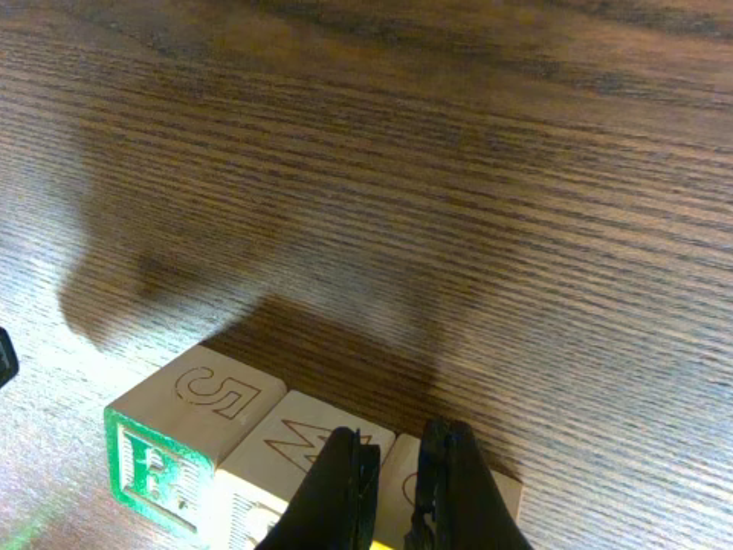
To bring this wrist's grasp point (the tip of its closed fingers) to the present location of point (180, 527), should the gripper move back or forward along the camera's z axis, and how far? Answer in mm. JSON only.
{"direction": "forward", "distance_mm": 19}

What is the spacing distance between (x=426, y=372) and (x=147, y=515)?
0.075 metres

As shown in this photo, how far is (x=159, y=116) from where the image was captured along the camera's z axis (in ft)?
0.376

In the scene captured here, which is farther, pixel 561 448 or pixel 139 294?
pixel 139 294

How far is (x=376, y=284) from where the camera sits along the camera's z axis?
10.8 cm

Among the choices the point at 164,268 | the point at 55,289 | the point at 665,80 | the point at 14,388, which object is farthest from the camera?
the point at 14,388

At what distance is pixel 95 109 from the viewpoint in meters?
0.121

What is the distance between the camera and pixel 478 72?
86mm

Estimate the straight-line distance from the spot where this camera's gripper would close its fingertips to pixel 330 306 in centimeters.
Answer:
3.5

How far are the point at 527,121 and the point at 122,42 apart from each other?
0.298 feet

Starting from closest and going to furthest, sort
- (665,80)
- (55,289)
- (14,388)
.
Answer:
(665,80), (55,289), (14,388)

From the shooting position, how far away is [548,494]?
11.0cm

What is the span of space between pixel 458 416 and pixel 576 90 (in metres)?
0.071

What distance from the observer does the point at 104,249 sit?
0.451 ft

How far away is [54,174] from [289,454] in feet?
0.326

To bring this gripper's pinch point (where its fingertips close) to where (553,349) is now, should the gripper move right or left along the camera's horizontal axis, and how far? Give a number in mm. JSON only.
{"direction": "right", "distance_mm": 37}

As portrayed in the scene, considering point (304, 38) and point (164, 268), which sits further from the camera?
point (164, 268)

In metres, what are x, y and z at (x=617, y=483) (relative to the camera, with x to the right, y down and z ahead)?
(0.053, 0.044, 0.102)

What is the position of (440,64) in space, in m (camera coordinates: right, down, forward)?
(0.013, -0.037, 0.088)

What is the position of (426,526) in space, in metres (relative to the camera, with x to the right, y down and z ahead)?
(0.011, 0.045, 0.089)

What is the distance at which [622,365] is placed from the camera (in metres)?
0.094

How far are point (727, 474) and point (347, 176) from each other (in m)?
0.093

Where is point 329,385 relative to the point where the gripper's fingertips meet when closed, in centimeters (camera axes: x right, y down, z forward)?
(-0.9, -0.7, 2.8)

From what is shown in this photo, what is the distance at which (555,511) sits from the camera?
11.1 cm

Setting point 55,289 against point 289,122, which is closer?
point 289,122

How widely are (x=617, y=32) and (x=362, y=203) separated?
0.053 metres

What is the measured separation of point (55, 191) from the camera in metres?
0.137
